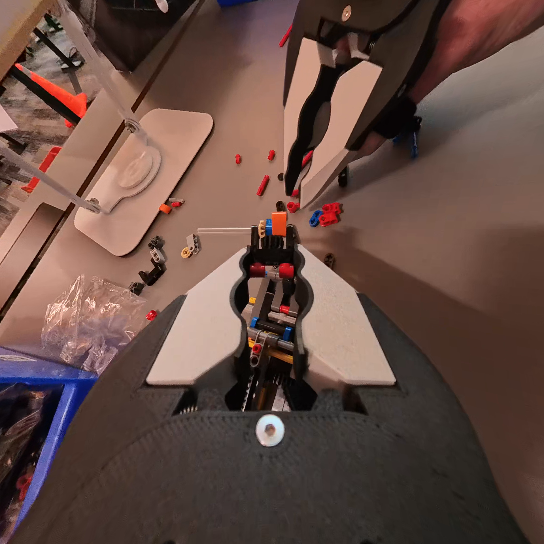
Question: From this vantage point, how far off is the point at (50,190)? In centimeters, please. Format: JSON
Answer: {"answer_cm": 42.0}

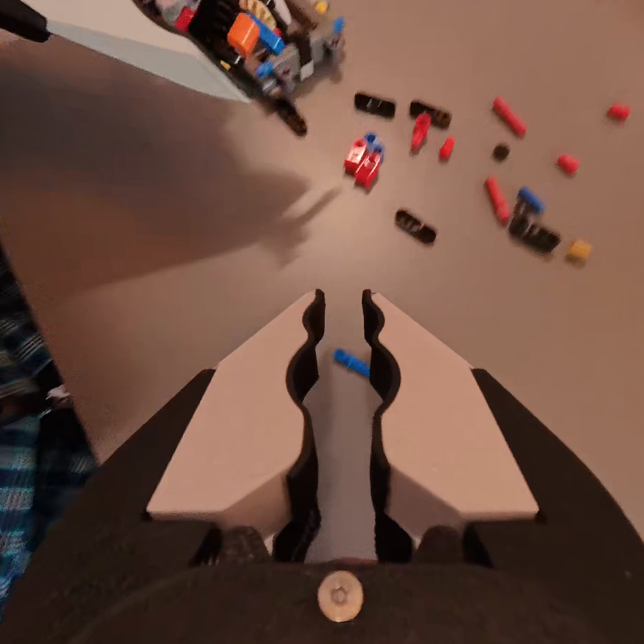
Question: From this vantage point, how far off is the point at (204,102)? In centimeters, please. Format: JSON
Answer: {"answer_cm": 21.8}

